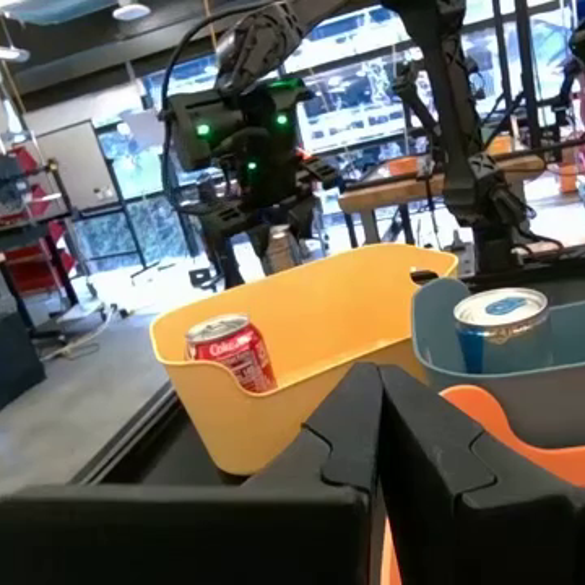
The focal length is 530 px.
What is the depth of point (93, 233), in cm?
490.6
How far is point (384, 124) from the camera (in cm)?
431.1
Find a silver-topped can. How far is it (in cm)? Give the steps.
Position in the image: (504, 325)
Endpoints: (459, 337), (550, 324)
Apparent size = sqrt((550 - 459)^2 + (337 - 324)^2) = 92 px
Physical size ≈ 5.1 cm
Distance = focal length * physical size / apparent size = 530 * 5.1 / 92 = 29.4 cm
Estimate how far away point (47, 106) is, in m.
4.803
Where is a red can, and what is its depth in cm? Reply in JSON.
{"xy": [225, 340], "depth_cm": 41.7}
